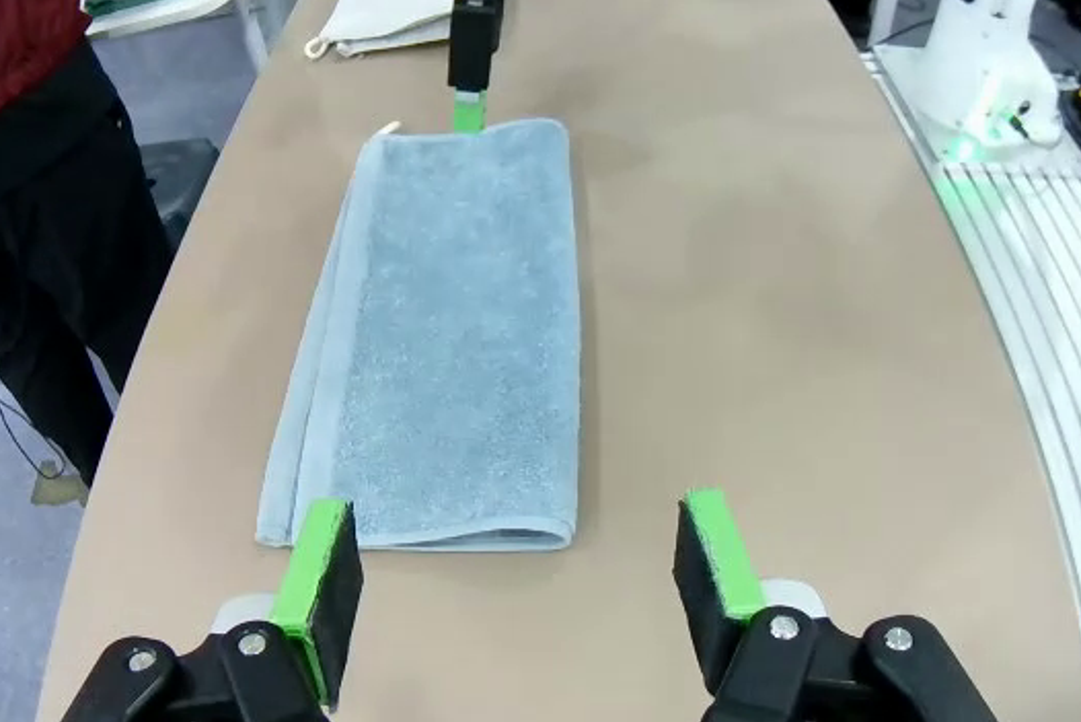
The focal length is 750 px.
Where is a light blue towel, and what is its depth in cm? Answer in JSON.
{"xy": [430, 412], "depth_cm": 43.3}
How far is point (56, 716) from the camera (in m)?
0.324
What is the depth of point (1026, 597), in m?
0.324
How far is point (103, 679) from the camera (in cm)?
8.3
